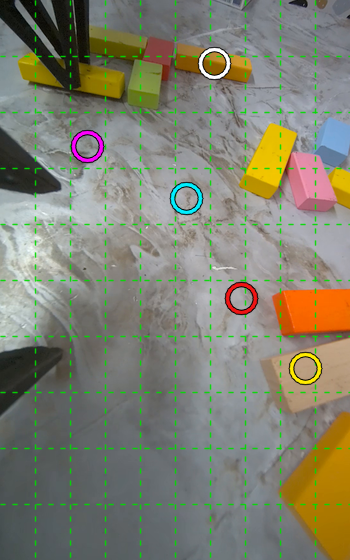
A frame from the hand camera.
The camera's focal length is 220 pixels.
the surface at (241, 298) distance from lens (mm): 159
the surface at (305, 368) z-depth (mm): 133
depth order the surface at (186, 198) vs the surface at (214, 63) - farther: surface at (214, 63)
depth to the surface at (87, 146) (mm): 192
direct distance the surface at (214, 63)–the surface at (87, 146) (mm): 199
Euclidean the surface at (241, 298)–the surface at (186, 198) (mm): 96
